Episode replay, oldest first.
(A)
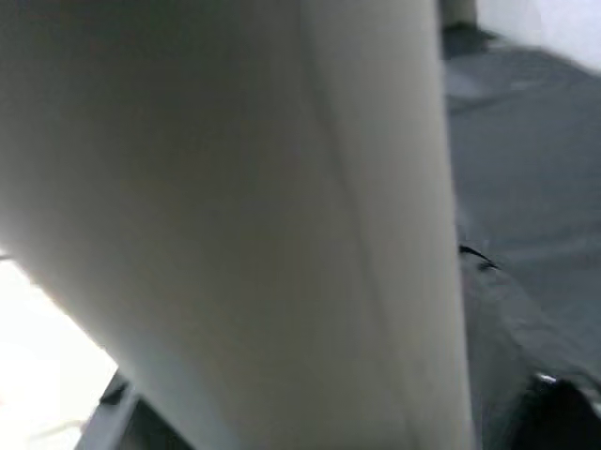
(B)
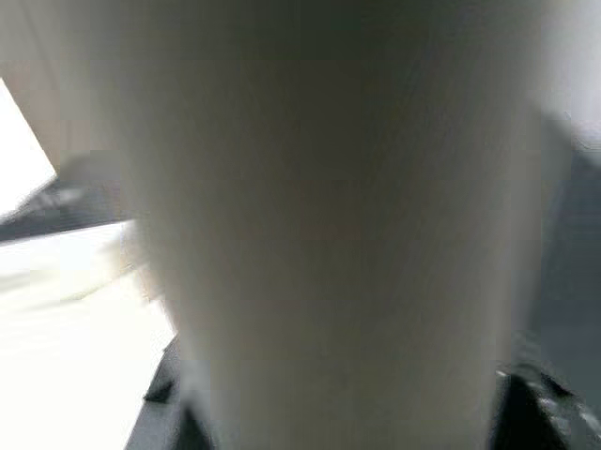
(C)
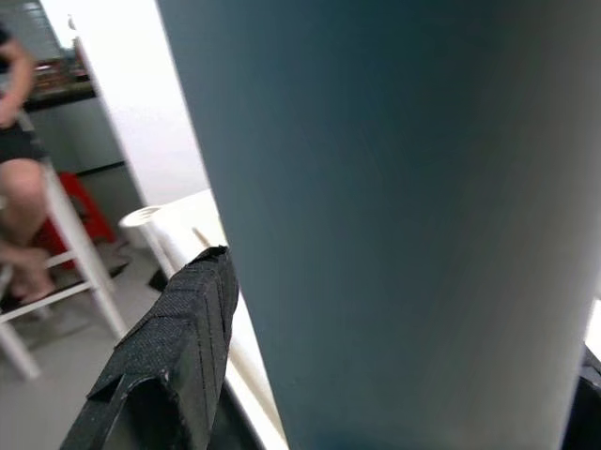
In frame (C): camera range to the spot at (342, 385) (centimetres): 6.4
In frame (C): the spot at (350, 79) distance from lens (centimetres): 5.2
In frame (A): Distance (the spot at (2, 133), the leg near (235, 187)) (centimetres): 2.4
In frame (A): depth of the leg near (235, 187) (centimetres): 3.9
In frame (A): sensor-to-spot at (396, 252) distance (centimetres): 4.5
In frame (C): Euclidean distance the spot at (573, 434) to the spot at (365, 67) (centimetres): 7.1
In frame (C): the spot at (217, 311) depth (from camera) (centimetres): 8.0
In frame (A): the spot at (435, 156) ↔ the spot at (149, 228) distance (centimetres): 3.5
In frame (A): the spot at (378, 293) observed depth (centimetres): 4.6
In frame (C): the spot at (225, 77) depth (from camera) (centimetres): 5.7
